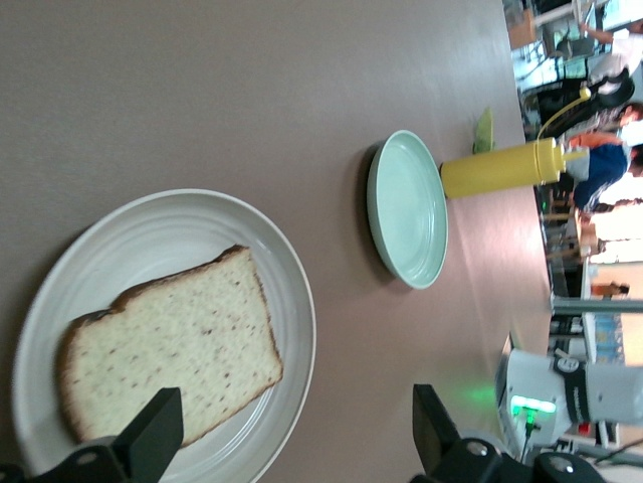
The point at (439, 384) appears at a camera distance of 56cm.
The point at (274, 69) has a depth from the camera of 35cm.
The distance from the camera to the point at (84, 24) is 22cm.
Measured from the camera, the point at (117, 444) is 11cm away.
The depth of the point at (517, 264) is 104cm.
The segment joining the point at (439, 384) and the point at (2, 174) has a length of 55cm.
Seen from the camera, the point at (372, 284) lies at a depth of 44cm.
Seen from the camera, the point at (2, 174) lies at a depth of 19cm.
